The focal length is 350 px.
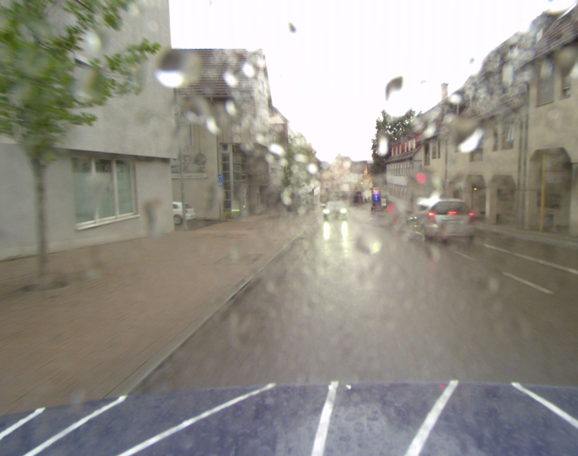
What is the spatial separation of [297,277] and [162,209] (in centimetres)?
1049

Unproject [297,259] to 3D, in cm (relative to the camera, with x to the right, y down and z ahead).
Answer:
(33, 89, 1025)

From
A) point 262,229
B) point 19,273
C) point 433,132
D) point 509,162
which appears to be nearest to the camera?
point 19,273

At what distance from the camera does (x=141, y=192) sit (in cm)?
1478

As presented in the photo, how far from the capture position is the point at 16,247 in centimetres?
943

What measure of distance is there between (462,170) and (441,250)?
1460cm

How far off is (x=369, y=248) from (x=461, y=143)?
1556 cm

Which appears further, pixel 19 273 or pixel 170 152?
pixel 170 152

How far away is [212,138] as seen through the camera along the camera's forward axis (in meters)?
26.4

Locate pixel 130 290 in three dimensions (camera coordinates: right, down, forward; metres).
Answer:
(-2.77, 1.09, 6.86)

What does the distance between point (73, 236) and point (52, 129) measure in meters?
6.29

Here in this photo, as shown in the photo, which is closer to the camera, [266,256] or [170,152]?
[266,256]

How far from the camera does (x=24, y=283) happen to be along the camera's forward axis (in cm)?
744

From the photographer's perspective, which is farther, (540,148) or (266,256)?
(540,148)

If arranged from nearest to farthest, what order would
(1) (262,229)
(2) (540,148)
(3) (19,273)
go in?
(3) (19,273), (2) (540,148), (1) (262,229)

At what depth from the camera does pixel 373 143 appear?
2377 inches

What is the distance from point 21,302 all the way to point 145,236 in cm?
910

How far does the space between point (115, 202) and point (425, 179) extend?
26551 millimetres

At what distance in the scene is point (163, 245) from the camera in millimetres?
13336

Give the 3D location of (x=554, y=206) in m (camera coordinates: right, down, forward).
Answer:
(14.39, -1.15, 17.23)

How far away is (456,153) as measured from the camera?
928 inches

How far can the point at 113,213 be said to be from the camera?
13.3 m

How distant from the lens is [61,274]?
8260 mm
